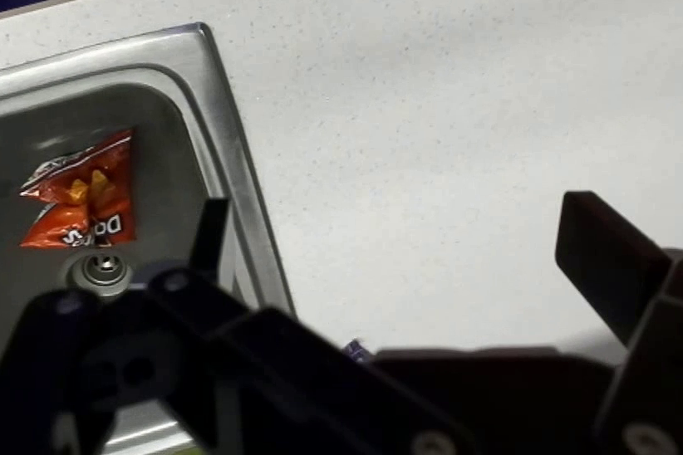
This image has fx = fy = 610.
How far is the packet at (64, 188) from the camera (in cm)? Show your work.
Actual size ≈ 11.3 cm
Edges: (21, 190), (130, 187)
Apparent size = sqrt((130 - 21)^2 + (190 - 187)^2) = 109 px
Distance = focal length * actual size / apparent size = 610 * 11.3 / 109 = 63.2 cm
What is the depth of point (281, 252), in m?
0.639
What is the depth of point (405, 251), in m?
0.666
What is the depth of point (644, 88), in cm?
62.5
